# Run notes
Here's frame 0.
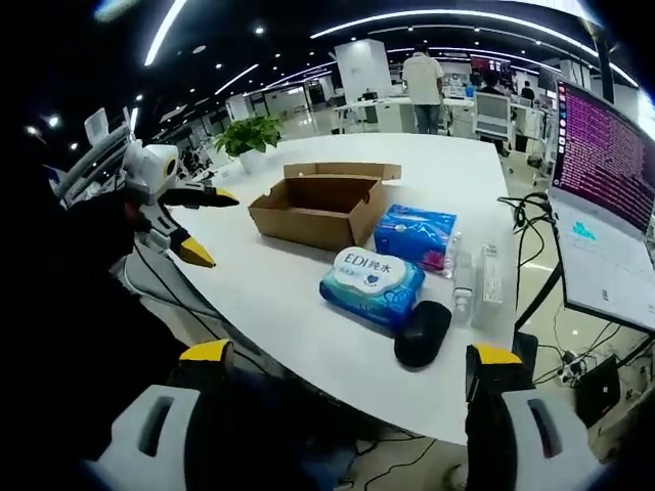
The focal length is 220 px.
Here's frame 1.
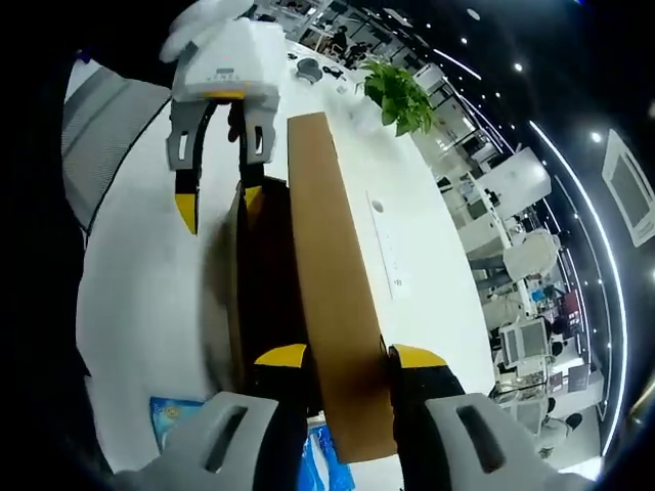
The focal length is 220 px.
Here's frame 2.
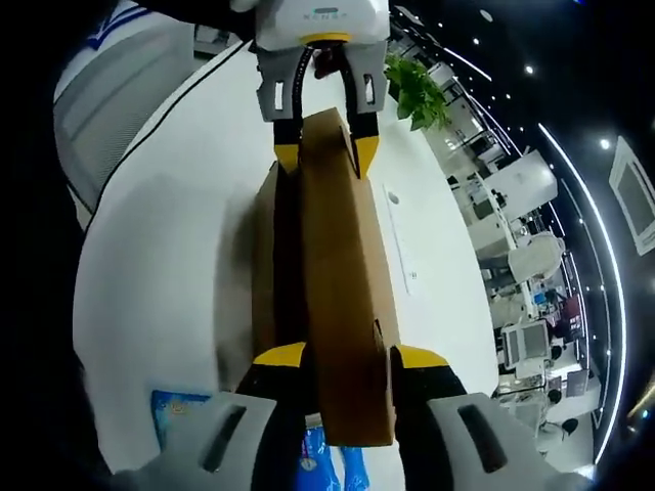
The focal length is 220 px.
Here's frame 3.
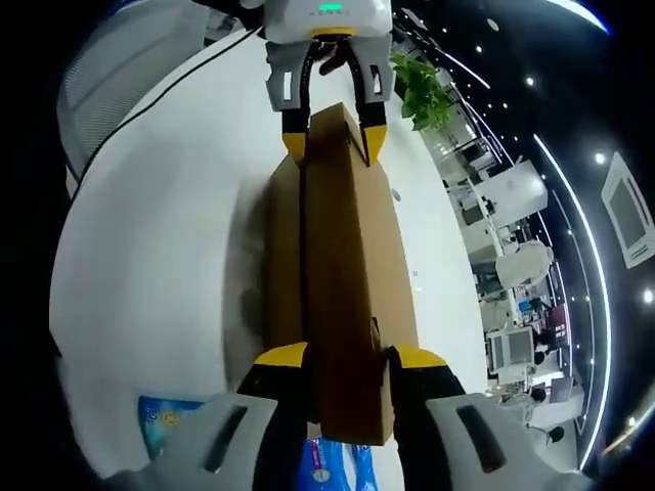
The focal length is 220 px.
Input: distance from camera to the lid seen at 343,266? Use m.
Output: 0.125 m
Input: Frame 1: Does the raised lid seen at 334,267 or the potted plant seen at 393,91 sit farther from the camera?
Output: the potted plant
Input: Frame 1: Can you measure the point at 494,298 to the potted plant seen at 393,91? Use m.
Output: 2.953 m
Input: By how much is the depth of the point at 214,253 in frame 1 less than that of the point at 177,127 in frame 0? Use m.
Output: 3.916 m
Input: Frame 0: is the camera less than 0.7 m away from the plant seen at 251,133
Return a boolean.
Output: false
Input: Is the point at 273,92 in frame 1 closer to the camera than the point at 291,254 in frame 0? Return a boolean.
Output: true
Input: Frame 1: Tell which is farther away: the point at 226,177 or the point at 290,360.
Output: the point at 226,177
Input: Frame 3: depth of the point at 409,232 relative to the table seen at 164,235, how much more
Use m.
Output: 0.351 m
